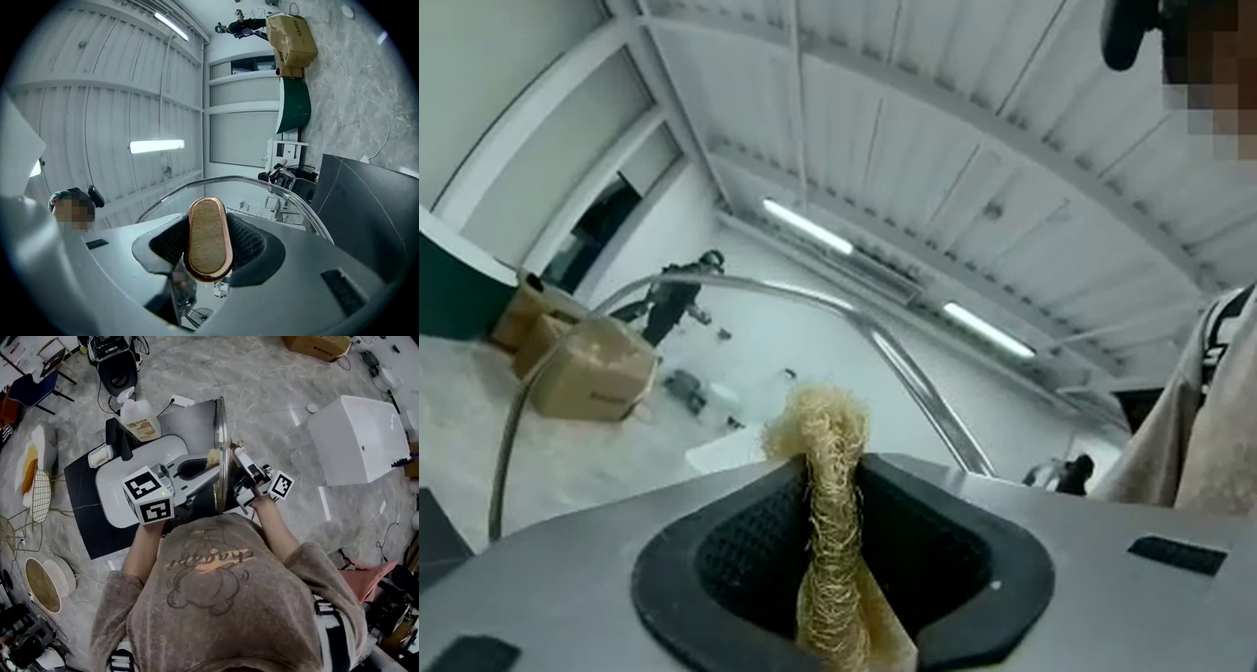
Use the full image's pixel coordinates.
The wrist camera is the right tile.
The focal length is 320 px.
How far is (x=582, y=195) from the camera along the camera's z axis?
7.566 ft

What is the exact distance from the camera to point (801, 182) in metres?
2.981

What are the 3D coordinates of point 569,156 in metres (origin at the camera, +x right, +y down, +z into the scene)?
(-2.399, -1.529, 2.048)

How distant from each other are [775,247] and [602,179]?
252.9 centimetres

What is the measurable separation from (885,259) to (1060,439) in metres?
4.008

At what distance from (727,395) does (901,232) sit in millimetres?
2831

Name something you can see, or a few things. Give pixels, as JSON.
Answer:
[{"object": "scrubber", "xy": [828, 542]}]

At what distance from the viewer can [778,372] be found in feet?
14.646

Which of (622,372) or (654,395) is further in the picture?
(654,395)

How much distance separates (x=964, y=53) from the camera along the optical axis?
1273mm

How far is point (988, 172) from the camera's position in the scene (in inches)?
78.66

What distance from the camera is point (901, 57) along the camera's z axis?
1.476 m

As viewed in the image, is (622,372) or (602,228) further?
(602,228)

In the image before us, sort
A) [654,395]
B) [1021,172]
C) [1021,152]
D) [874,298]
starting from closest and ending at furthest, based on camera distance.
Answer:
[1021,152] → [1021,172] → [654,395] → [874,298]

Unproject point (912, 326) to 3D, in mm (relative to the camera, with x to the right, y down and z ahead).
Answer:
(1104, -115, 4663)

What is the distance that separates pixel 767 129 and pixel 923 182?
64.49 inches

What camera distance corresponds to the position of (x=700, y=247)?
4547 mm

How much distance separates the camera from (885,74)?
4.974 ft
